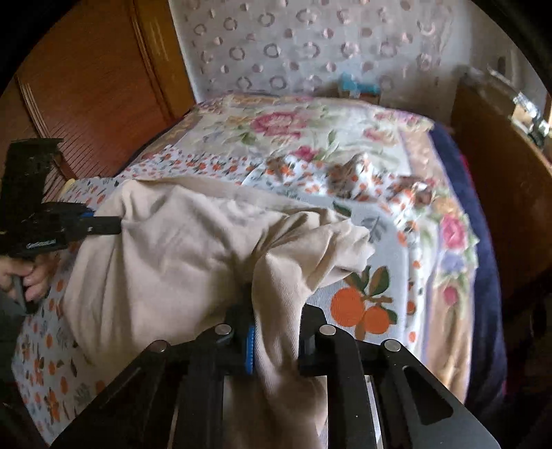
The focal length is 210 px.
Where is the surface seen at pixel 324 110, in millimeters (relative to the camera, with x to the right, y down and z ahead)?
(256, -648, 958)

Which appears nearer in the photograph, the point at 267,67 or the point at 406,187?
the point at 406,187

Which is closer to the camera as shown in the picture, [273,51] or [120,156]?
[120,156]

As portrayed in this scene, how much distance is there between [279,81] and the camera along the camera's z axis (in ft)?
4.85

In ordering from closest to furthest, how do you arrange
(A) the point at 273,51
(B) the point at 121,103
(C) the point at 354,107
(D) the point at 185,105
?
(B) the point at 121,103
(C) the point at 354,107
(A) the point at 273,51
(D) the point at 185,105

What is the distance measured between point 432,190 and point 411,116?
62.6 cm

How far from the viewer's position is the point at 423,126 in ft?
2.66

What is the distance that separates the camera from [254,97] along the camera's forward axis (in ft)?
3.72

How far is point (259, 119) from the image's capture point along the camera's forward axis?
38.55 inches

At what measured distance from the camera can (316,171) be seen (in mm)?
682

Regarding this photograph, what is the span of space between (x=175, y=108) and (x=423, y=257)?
1.43 meters

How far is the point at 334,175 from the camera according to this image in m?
0.64

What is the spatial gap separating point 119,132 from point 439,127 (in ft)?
5.41

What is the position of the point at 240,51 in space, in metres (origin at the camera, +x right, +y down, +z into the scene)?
(-0.286, -1.536, 1.293)

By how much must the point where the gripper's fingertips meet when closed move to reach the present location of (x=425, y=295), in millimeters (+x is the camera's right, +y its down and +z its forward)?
(310, 87, 224)

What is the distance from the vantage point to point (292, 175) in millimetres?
673

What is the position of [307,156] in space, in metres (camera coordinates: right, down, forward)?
(0.118, -0.294, 0.755)

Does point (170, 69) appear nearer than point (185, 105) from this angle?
Yes

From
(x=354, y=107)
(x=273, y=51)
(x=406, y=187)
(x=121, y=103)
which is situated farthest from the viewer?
(x=273, y=51)

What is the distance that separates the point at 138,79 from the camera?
713mm

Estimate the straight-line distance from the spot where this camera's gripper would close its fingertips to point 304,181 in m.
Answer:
0.57

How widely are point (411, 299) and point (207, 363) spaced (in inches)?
14.03

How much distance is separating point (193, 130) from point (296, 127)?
526 mm

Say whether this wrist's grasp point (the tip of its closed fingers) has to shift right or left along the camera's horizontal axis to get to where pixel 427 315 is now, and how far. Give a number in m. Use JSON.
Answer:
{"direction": "right", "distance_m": 0.309}

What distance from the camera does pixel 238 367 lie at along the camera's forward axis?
67 millimetres

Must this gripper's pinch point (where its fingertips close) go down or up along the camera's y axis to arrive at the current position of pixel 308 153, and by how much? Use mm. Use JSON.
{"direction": "up", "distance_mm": 347}

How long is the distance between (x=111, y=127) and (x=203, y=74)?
1316 mm
